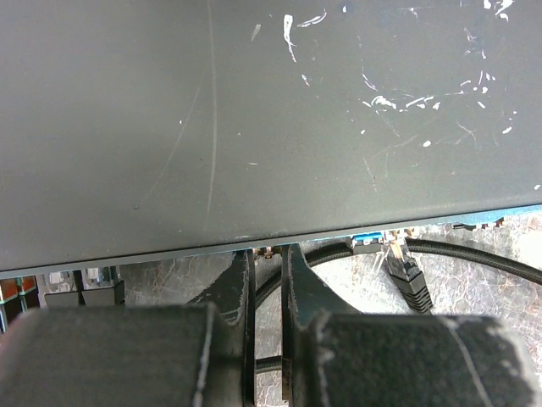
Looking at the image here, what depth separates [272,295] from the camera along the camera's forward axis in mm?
91

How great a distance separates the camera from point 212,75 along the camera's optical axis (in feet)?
0.369

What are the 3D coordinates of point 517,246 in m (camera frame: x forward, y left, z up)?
(0.170, -0.125, -0.021)

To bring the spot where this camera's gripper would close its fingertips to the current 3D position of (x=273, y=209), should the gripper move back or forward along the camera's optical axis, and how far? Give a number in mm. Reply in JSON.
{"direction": "back", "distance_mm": 31}

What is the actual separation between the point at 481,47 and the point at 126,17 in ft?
0.406

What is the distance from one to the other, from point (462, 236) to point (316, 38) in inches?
4.82

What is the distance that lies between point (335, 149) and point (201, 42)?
58 mm

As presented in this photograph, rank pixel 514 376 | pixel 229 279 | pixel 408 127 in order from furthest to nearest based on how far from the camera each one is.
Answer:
pixel 408 127 > pixel 229 279 > pixel 514 376

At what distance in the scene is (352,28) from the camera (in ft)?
0.372

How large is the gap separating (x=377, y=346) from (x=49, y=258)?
0.122 metres

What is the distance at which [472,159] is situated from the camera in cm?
12.2

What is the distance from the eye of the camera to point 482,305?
0.559ft

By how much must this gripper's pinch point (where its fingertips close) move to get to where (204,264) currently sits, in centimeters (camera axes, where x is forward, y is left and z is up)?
(1.1, 3.3, -1.0)

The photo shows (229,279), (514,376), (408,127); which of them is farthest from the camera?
(408,127)

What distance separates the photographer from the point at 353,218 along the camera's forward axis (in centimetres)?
12.0

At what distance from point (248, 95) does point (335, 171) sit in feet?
0.132

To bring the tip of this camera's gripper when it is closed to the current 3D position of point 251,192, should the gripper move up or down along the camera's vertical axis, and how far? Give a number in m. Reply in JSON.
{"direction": "up", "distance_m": 0.023}

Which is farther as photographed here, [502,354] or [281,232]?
[281,232]

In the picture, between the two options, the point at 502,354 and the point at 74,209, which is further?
the point at 74,209

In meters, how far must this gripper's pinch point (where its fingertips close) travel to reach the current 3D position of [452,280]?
0.096

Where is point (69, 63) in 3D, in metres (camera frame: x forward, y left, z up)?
(0.110, 0.069, 0.047)

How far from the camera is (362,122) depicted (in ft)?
0.385

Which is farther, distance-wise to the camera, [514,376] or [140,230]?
[140,230]

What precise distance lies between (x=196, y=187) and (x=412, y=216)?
0.079m

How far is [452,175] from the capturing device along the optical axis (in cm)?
12.2

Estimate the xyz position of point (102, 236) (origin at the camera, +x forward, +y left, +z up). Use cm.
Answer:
(11.5, 6.0, -1.1)

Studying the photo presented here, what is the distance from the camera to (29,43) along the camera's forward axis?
109 mm
